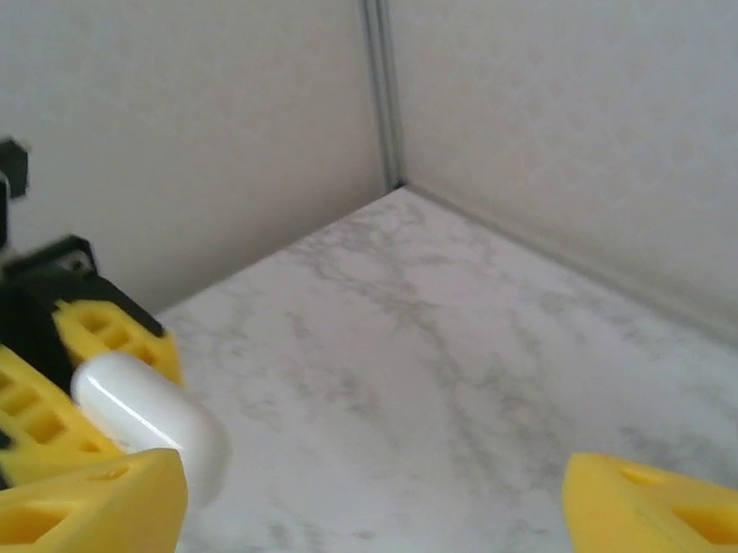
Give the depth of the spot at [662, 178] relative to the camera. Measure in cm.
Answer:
54.6 cm
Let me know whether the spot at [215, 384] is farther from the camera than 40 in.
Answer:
No
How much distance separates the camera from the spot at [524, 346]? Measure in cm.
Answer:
58.7 cm
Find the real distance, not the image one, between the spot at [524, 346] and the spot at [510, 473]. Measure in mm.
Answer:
167 mm
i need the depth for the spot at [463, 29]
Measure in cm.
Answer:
67.4 cm
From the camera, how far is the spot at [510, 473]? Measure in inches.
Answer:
18.4 in
